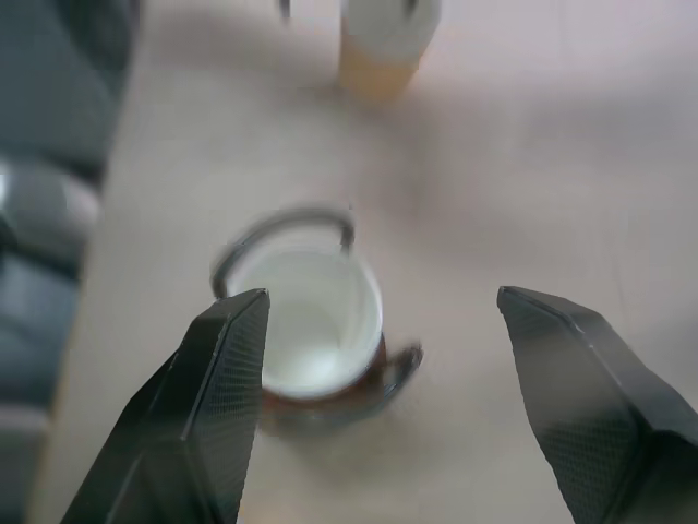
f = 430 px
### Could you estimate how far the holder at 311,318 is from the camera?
29.0 cm

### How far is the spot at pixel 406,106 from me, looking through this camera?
36.4 cm

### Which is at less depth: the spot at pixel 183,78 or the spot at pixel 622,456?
The spot at pixel 622,456

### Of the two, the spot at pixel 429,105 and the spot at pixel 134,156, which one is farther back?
The spot at pixel 429,105

